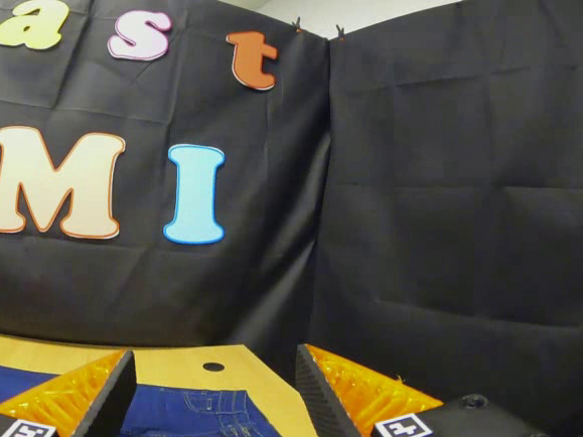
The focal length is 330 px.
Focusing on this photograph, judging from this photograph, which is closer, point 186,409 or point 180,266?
point 186,409

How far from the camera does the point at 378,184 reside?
0.95 meters

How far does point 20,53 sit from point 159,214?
585 mm

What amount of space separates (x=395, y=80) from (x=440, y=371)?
0.99 metres

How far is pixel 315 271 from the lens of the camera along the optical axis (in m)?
1.08

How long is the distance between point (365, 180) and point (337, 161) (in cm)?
12.8

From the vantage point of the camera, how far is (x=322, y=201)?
107.5cm

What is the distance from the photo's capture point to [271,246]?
964 mm

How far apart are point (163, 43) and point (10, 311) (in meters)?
0.87

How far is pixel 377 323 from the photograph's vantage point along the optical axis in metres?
0.92

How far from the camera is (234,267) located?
86.3 cm

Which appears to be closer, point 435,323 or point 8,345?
point 8,345

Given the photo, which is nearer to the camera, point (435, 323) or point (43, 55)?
point (43, 55)

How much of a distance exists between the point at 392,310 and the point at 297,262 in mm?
352

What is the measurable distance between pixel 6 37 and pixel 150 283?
2.657 ft

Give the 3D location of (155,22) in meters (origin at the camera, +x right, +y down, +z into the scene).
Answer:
(-0.332, -0.607, 0.660)

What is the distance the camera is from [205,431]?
0.43 metres

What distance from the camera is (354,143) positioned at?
100.8 cm

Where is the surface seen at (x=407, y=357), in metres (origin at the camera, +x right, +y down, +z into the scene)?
(0.368, 0.460, 0.836)

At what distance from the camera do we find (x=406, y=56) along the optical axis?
0.88 meters

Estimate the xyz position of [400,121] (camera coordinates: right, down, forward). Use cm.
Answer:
(34.5, -32.5, 90.5)
